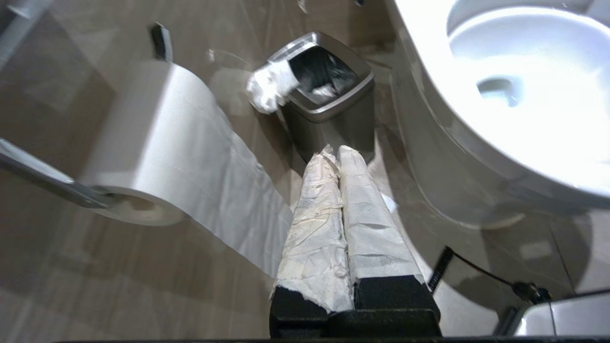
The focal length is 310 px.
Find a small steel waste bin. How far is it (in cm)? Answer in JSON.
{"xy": [329, 107], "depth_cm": 61.0}
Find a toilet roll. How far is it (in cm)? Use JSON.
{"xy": [172, 160], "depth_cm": 20.3}
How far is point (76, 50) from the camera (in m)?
0.26
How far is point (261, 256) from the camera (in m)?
0.34
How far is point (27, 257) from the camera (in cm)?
19.8
